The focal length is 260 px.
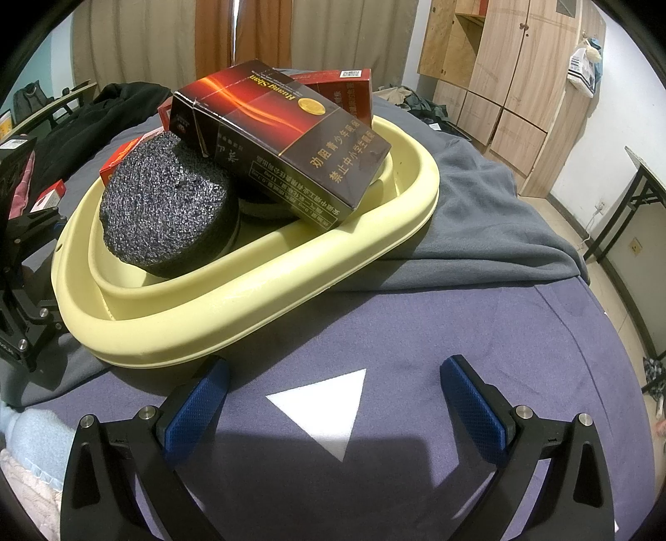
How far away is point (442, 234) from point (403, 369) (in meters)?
0.089

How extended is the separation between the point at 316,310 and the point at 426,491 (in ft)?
0.315

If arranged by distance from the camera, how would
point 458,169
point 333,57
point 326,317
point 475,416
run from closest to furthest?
point 475,416, point 326,317, point 458,169, point 333,57

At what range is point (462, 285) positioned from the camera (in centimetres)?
13.8

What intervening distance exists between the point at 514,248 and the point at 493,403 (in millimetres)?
124

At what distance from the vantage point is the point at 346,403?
0.315 ft

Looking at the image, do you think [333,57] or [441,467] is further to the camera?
[333,57]

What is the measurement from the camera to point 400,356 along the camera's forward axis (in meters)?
0.109

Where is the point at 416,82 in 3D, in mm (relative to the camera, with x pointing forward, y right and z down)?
(1548, 687, -1569)

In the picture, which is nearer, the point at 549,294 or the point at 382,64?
the point at 549,294

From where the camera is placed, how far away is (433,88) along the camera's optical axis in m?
1.539

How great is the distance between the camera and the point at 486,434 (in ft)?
0.197

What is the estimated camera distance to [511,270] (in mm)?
136

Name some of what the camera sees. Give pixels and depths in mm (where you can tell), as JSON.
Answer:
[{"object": "white triangle", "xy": [325, 406], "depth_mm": 95}, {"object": "dark Huang Shan box", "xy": [283, 137], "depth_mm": 80}, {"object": "basin", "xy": [250, 300]}, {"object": "foam puck", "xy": [167, 204]}]

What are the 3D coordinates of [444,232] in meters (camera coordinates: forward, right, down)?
(0.151, 0.072, -0.030)

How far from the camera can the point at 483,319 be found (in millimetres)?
123

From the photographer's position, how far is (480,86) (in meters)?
1.130

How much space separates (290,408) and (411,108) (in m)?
1.902
